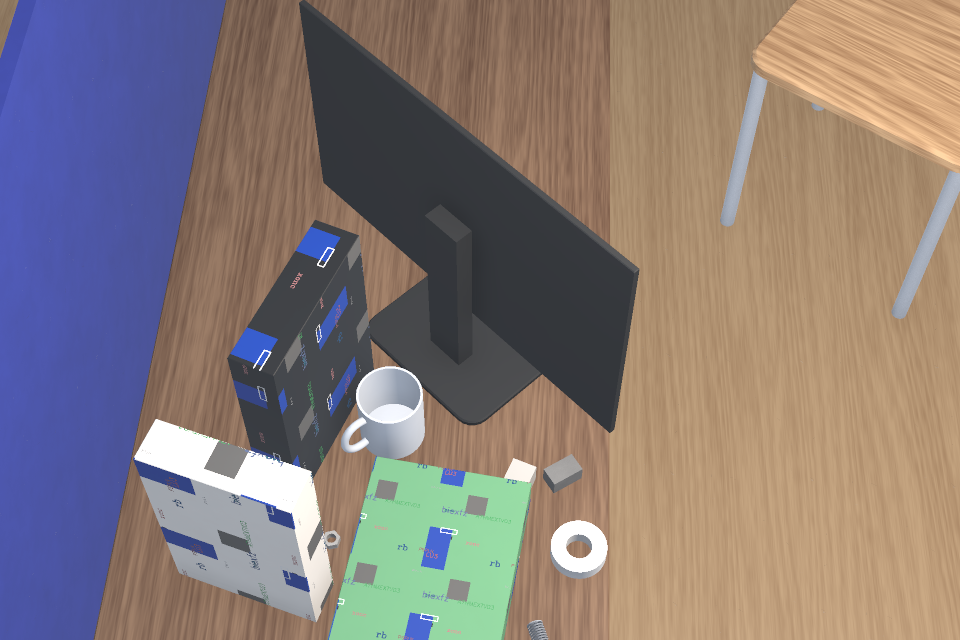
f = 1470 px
measured distance the monitor located at (467, 246) to the box located at (237, 518) = 0.4 m.
distant one of point (477, 155), point (943, 191) = Point (943, 191).
farther from viewpoint the monitor located at (467, 246) vs point (735, 537) = Point (735, 537).
sensor-to-box located at (237, 518) distance = 1.6 m.
farther item, point (634, 316) vs point (195, 517) = Point (634, 316).
camera depth of point (619, 316) = 1.6 m.
